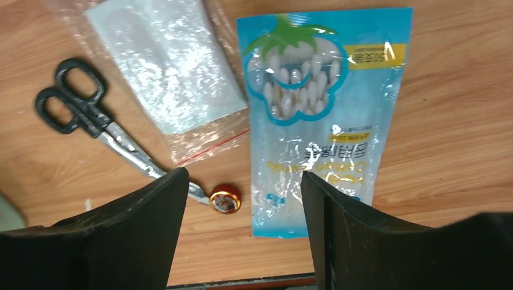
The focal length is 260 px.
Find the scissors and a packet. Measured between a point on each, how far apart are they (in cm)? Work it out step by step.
Scissors: pixel (91, 118), depth ≈ 18.5 cm
Packet: pixel (325, 57), depth ≈ 14.5 cm
Difference in the image plane ≈ 15.9 cm
Depth difference = 18.5 - 14.5 = 4.0 cm
Total distance = √(difference in the image plane² + depth difference²) = √(15.9² + 4.0²) = 16.4 cm
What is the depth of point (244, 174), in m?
0.201
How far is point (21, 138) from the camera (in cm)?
20.5
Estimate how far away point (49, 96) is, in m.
0.181
